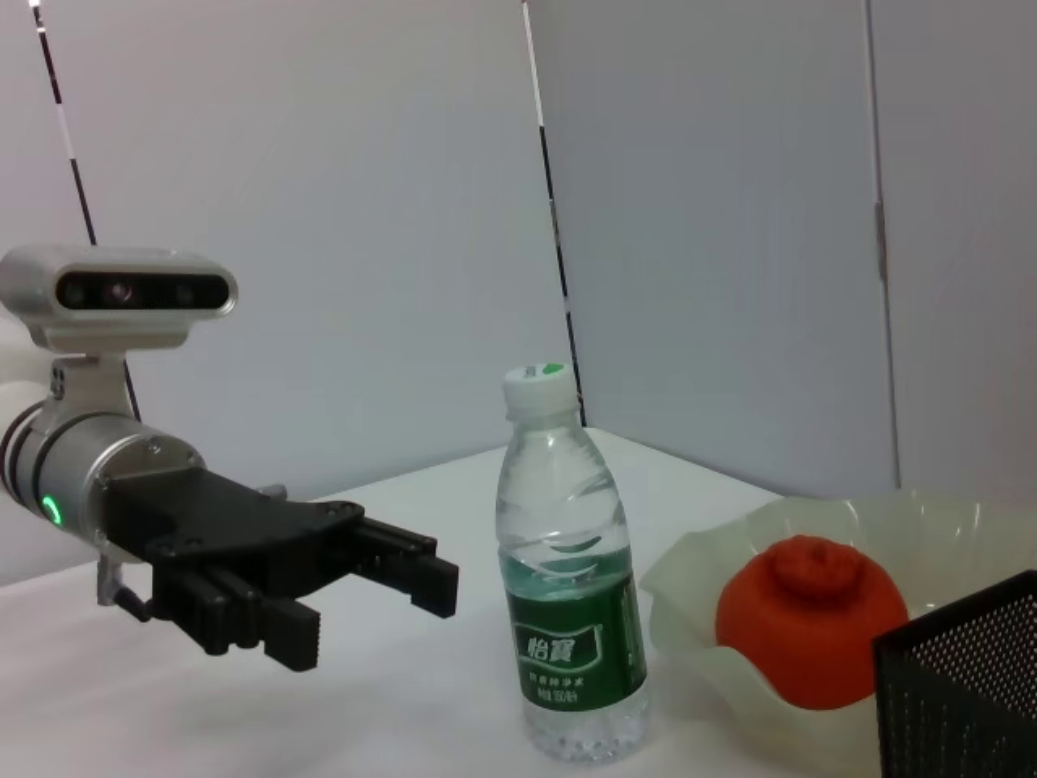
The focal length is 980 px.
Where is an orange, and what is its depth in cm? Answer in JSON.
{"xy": [809, 616], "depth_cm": 45.2}
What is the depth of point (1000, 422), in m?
0.55
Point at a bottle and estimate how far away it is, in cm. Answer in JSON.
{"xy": [567, 598], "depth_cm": 42.4}
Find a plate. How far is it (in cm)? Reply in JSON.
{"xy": [938, 534], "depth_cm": 52.7}
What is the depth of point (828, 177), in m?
0.62
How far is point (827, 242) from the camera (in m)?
0.63
